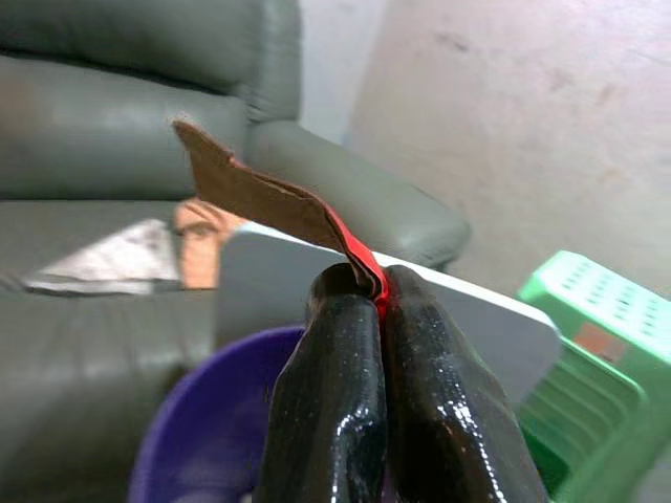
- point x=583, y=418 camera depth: 61.4 cm
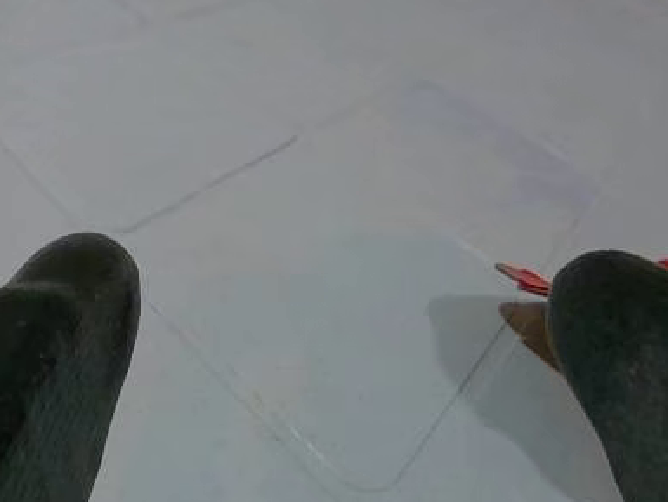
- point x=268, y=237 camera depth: 24.0 cm
